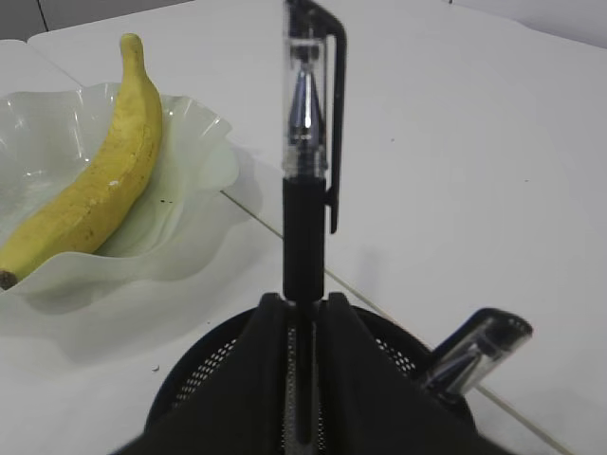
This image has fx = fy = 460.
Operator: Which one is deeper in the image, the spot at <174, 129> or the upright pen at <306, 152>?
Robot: It's the spot at <174, 129>.
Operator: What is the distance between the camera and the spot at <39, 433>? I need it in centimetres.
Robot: Somewhere near 21.9 cm.
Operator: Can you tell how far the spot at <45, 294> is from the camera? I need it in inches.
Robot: 11.2 in from the camera.
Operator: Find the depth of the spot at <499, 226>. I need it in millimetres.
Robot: 341 mm.
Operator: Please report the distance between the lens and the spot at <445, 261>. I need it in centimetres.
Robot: Maybe 31.1 cm.
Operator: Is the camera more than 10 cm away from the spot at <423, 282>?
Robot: yes
